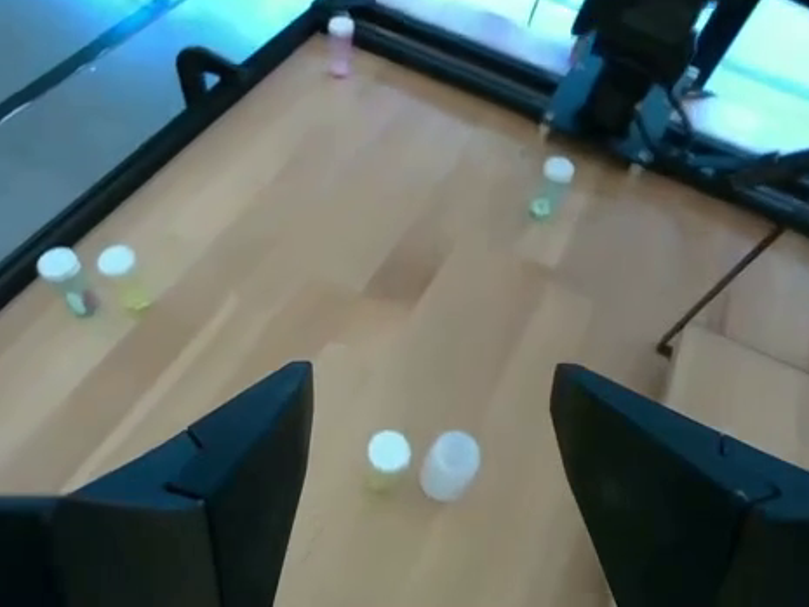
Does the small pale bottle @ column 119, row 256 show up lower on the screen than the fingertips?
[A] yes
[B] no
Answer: [B]
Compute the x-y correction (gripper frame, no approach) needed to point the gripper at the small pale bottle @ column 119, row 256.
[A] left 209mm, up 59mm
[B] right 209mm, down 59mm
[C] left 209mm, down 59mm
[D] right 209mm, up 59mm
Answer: [C]
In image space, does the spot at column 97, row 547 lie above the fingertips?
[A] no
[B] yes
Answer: [A]
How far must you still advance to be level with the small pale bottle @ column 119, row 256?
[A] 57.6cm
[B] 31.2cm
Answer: [B]
